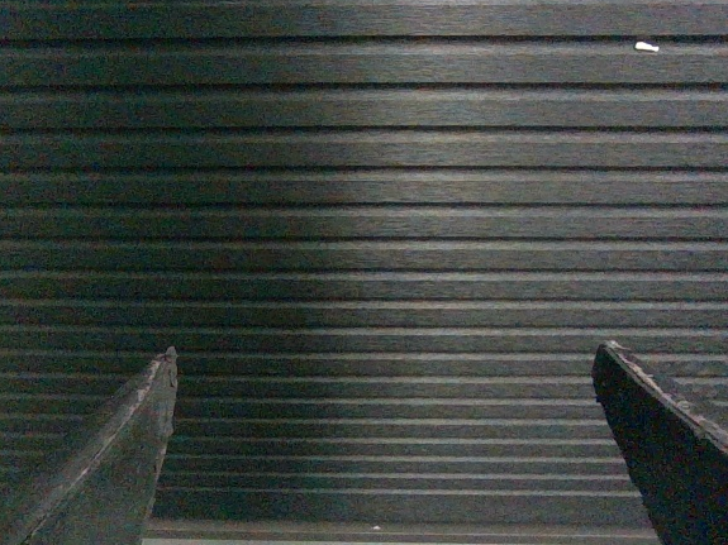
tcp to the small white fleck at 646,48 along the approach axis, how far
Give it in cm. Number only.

18.8

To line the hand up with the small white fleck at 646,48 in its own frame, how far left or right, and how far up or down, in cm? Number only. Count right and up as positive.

[+14.1, +3.3]

